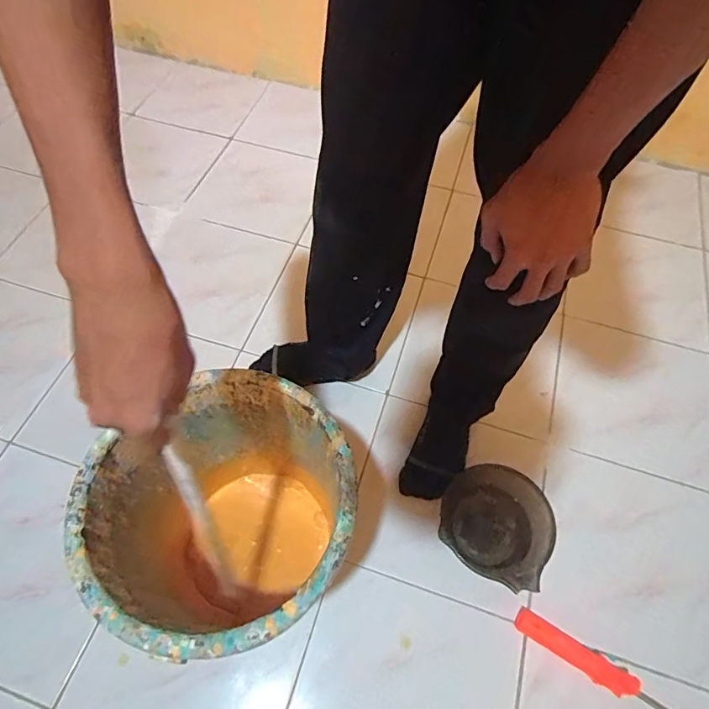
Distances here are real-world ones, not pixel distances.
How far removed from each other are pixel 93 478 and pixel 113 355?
28.0 centimetres

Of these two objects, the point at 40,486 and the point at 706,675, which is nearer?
the point at 706,675

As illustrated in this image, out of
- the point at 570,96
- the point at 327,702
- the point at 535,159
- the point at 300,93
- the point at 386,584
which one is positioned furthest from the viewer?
the point at 300,93

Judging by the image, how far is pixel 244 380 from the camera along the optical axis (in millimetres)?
557

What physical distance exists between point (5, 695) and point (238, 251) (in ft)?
2.75

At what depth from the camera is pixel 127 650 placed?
0.69 metres

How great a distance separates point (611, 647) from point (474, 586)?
0.744ft

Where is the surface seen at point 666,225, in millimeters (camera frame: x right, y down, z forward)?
(745, -308, 1138)

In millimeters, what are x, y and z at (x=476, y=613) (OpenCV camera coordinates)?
(184, 389, 716)

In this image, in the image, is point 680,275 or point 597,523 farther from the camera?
point 680,275

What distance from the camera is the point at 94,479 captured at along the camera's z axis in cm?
49.8

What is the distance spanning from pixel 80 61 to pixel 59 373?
802mm

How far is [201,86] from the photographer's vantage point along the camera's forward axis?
1.34 m

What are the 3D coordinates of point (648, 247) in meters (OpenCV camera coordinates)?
(0.680, -0.248, 1.103)

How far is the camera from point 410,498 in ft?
2.60

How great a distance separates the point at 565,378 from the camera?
93.1 centimetres

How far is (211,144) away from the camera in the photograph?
4.039ft

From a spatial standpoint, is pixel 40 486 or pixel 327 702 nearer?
pixel 327 702

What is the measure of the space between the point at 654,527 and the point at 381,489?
0.47 m

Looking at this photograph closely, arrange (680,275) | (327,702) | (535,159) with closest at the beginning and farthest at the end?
(535,159) → (327,702) → (680,275)

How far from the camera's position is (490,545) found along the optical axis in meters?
0.76

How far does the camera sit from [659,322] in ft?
3.38

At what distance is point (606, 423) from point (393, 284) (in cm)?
48.9
